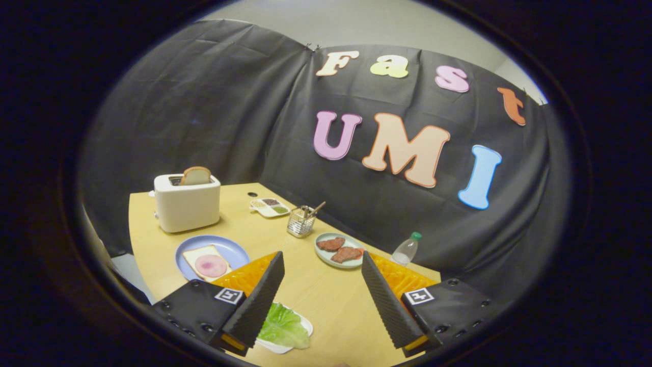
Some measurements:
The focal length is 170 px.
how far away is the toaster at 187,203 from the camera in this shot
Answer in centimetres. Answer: 33.5 cm.
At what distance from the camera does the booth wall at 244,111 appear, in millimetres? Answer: 832 mm.
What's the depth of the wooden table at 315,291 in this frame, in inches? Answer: 14.4 in.
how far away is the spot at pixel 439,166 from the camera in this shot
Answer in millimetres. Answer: 583 mm.
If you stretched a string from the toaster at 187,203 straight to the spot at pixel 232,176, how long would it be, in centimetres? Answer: 68.8 cm.
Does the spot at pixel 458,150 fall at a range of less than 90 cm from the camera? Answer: Yes.
